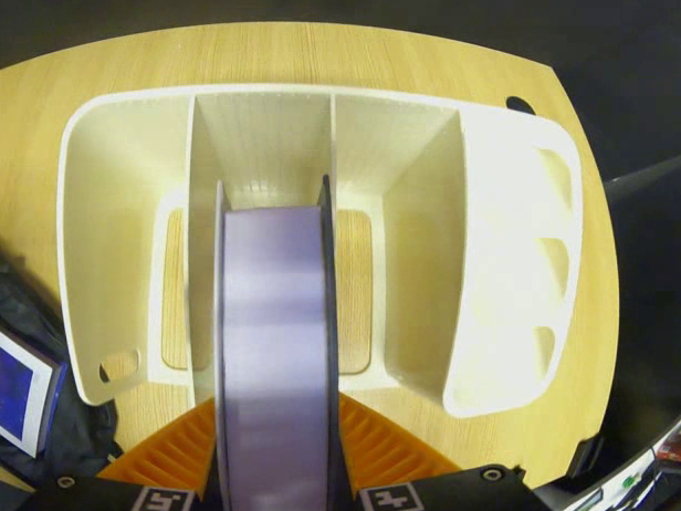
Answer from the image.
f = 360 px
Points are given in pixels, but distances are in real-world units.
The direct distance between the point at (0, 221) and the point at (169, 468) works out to 47 centimetres.
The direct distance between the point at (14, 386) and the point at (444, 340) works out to 43 centimetres.
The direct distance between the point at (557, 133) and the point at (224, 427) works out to 28 centimetres.
